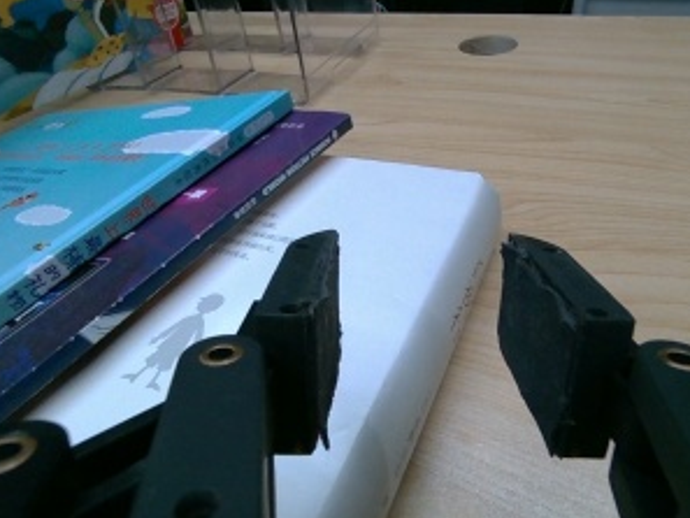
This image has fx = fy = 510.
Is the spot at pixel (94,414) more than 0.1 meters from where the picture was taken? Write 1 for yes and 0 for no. 1
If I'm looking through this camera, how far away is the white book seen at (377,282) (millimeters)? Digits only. 170
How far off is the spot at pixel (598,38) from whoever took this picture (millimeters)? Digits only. 403
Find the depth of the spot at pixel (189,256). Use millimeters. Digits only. 179
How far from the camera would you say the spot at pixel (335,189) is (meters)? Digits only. 0.215
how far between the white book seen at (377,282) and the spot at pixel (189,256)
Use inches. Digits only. 2.6
